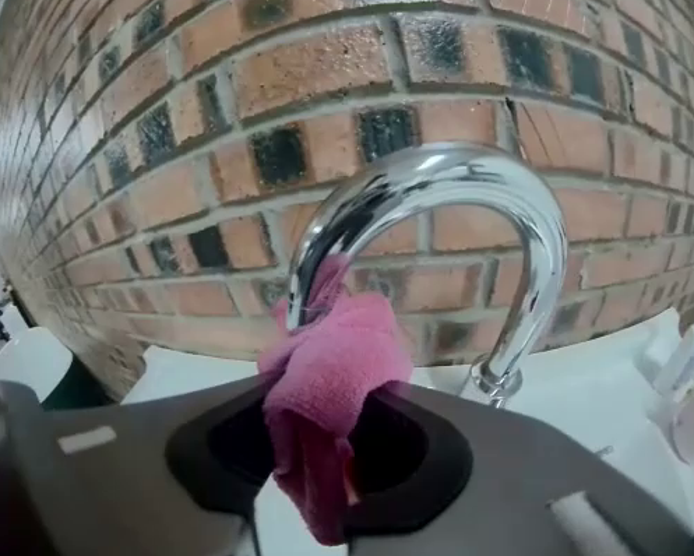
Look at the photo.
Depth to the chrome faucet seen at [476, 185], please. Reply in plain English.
The camera sees the chrome faucet seen at [476, 185] at a depth of 6.2 cm.
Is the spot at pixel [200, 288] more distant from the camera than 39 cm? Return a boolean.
false
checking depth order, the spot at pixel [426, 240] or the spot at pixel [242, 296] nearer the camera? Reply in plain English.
Of the spot at pixel [426, 240] and the spot at pixel [242, 296], the lower depth value goes to the spot at pixel [426, 240].
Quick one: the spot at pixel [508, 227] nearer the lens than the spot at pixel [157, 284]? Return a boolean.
true
